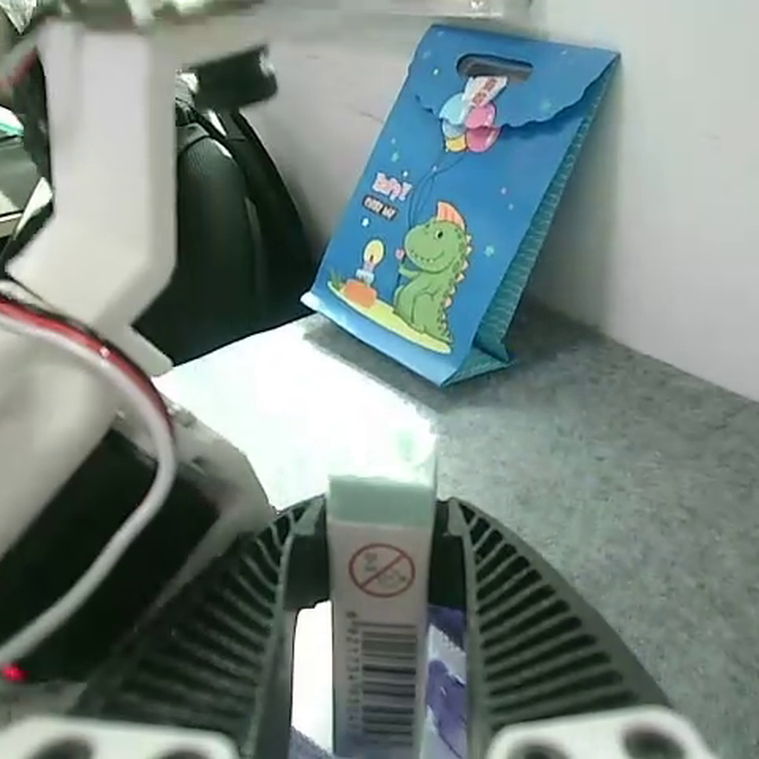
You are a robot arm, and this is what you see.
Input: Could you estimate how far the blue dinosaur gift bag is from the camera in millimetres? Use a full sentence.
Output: The distance from the camera to the blue dinosaur gift bag comes out to 512 mm.
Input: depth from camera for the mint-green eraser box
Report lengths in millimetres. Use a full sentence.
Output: The distance between the lens and the mint-green eraser box is 126 mm.
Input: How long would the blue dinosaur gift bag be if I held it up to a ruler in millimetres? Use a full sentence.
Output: End to end, the blue dinosaur gift bag spans about 248 mm.
